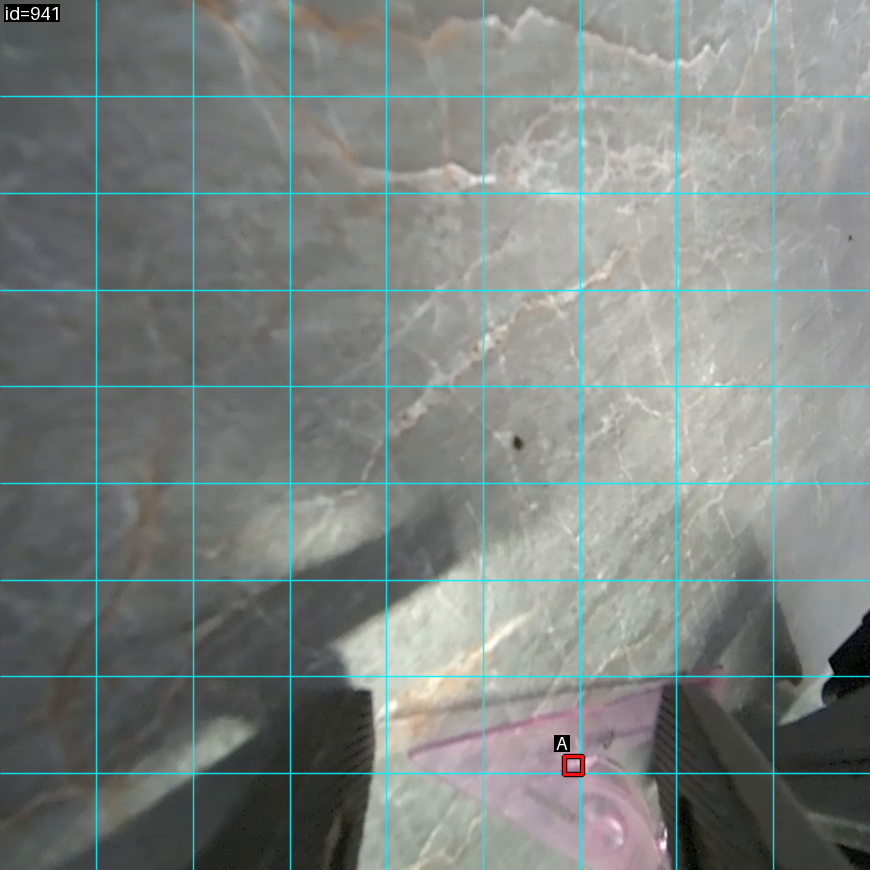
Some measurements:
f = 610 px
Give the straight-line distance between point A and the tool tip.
Approximately 59 millimeters

